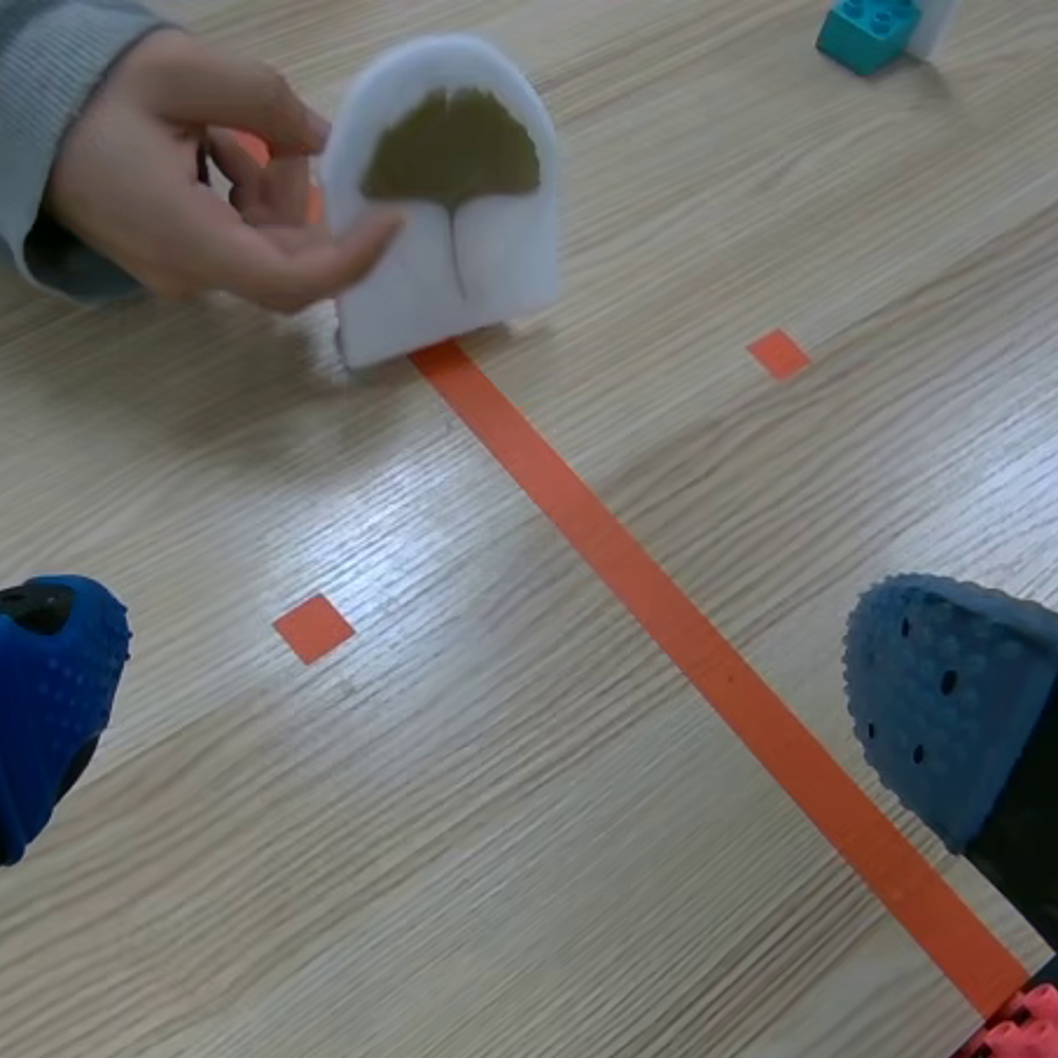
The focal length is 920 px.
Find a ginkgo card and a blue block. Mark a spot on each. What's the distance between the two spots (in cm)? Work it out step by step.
Ginkgo card: pixel (440, 138), depth ~ 29.1 cm
Blue block: pixel (865, 40), depth ~ 41.1 cm
Difference across the image ~ 22.1 cm
Depth difference = 41.1 - 29.1 = 12.0 cm
Distance = sqrt(difference across the image**2 + depth difference**2) = sqrt(22.1**2 + 12.0**2) = 25.1 cm
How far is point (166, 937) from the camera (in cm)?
26.2
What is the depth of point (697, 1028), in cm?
25.3
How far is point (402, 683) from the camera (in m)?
0.295
